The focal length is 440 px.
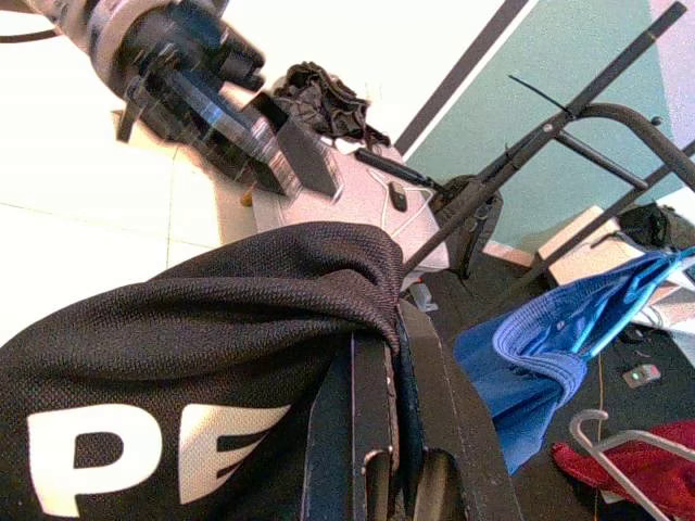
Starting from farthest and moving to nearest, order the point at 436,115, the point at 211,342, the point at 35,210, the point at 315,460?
the point at 436,115
the point at 35,210
the point at 211,342
the point at 315,460

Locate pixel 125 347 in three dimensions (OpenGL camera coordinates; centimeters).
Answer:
(-4.7, -2.0, -9.0)

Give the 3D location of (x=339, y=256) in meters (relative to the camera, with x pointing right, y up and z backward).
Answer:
(-0.003, -0.001, -0.101)

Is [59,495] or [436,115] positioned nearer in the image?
[59,495]

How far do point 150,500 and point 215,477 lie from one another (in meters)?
0.02

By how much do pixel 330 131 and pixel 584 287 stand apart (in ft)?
2.54

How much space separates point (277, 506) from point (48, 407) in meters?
0.06

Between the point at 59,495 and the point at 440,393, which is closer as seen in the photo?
the point at 440,393

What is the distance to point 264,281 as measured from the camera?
0.292ft

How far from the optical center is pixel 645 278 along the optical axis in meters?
0.46

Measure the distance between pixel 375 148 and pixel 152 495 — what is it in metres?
1.17

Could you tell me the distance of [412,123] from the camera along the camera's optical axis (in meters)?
1.29

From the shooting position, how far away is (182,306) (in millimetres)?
93

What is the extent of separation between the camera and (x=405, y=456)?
2.71 inches

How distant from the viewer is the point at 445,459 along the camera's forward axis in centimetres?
6.4

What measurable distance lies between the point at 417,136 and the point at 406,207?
33.9 centimetres

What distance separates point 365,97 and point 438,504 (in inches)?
47.99

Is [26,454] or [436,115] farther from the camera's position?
[436,115]

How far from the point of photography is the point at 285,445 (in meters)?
0.10

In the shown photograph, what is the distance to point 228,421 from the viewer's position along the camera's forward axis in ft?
0.34

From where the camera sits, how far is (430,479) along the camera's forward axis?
0.07 m

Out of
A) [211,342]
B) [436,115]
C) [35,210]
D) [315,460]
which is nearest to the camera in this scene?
[315,460]

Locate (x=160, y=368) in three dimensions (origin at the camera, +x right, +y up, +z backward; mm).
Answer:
(-41, -25, -91)
